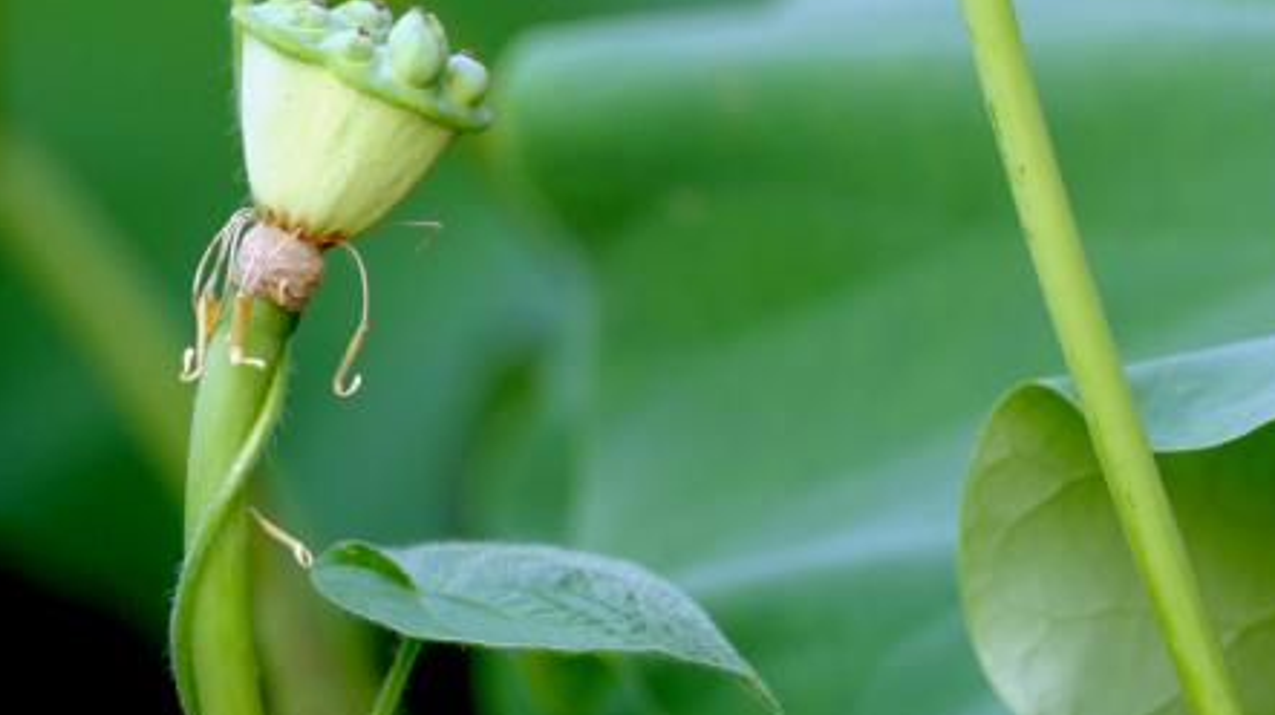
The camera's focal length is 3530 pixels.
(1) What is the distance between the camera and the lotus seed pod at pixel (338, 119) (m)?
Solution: 0.542 metres
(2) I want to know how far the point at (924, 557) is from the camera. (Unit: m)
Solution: 0.818 metres
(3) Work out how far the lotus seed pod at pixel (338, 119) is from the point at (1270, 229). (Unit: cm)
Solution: 36.4 centimetres
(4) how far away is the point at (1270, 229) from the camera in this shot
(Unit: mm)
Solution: 832 millimetres
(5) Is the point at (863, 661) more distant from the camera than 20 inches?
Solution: yes
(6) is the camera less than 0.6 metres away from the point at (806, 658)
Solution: no
